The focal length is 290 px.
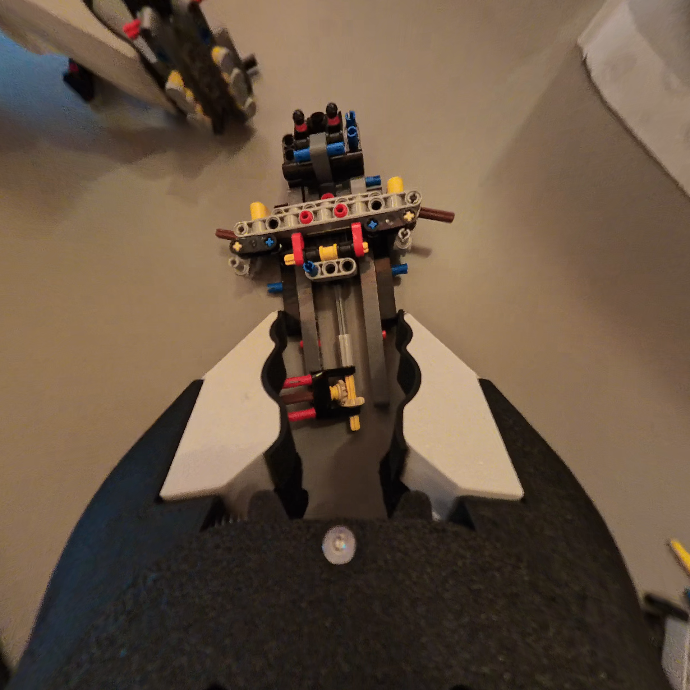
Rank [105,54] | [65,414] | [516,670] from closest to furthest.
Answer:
1. [516,670]
2. [105,54]
3. [65,414]

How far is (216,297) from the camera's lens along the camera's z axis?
16.1 centimetres

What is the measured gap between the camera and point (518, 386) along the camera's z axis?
0.488 ft

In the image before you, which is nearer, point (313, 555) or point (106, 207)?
point (313, 555)

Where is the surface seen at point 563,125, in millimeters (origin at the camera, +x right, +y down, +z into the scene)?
(116, -117, 154)

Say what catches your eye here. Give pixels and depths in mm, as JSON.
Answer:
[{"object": "desk", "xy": [112, 298], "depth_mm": 165}, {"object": "brick assembly", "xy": [328, 239], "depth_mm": 142}]

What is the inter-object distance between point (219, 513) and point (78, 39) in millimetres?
192

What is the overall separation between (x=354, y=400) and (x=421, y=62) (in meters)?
0.189

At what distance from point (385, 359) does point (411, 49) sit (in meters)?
0.174

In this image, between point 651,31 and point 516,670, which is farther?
point 651,31

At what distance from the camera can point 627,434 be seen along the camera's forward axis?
14.4cm

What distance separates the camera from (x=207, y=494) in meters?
0.061

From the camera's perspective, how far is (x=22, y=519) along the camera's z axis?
16.1 centimetres

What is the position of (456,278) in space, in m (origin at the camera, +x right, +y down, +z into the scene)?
(0.059, -0.035, 0.154)

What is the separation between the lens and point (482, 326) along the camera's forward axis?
15.2 cm

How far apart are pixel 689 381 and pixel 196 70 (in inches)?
10.92

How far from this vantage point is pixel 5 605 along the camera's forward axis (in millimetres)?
158

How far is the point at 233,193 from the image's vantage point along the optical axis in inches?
6.45
